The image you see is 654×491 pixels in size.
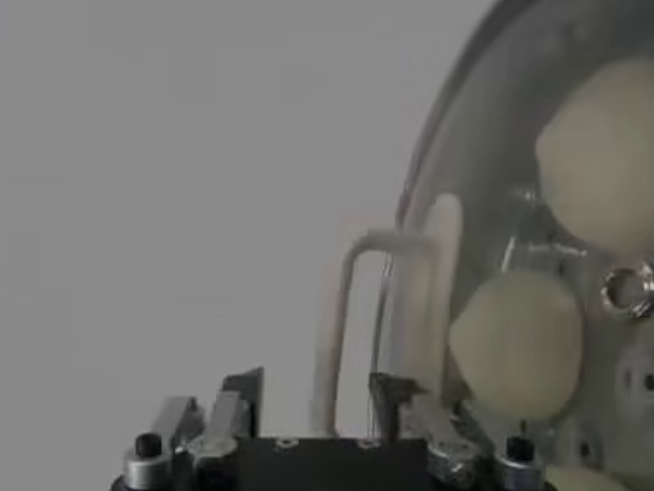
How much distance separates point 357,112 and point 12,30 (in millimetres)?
294

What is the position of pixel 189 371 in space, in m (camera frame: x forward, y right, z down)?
(0.463, -0.115, 0.105)

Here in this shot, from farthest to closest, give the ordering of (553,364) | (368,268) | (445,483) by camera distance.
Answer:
(368,268)
(553,364)
(445,483)

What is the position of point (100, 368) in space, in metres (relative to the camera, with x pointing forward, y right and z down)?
(0.447, -0.185, 0.100)

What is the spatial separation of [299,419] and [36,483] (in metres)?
0.222

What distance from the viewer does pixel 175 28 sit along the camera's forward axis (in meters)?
0.465

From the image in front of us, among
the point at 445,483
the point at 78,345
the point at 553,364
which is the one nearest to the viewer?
the point at 445,483

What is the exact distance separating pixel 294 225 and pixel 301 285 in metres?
0.052

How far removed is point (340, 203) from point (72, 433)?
0.967ft

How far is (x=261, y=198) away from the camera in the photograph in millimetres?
479

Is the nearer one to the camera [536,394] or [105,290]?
[536,394]

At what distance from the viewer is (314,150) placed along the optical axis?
49.0 cm

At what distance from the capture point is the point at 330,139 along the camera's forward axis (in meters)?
0.494

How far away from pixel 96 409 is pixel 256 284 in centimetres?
16.6

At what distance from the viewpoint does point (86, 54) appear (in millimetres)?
449

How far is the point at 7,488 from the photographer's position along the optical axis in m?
0.439

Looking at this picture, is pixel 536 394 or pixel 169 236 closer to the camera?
pixel 536 394

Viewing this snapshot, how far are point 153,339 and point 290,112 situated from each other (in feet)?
0.733

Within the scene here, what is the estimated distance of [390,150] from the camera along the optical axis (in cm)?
50.7

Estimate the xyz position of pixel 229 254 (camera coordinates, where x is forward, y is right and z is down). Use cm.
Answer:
(47.1, -8.3, 0.8)

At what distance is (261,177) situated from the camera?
479mm

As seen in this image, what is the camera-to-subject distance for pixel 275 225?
481 millimetres
